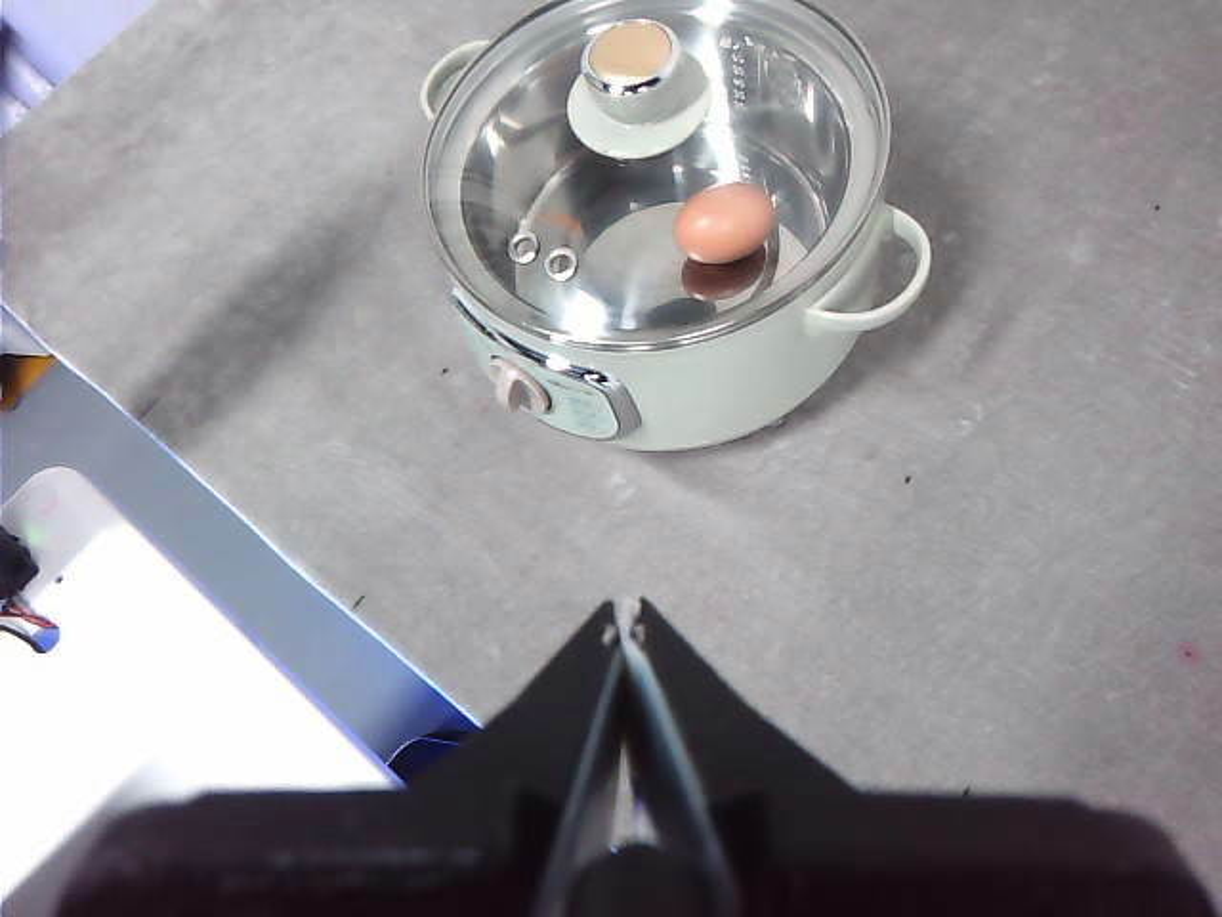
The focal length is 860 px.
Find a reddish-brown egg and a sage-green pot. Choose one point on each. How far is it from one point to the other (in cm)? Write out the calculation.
Reddish-brown egg: pixel (726, 224), depth ~ 44.9 cm
Sage-green pot: pixel (661, 381), depth ~ 41.8 cm
Gap in the image plane ~ 9.1 cm
Depth gap = 44.9 - 41.8 = 3.1 cm
Distance = sqrt(gap in the image plane**2 + depth gap**2) = sqrt(9.1**2 + 3.1**2) = 9.6 cm
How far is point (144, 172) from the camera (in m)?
0.683
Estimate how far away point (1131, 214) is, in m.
0.537
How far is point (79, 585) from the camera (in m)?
0.541
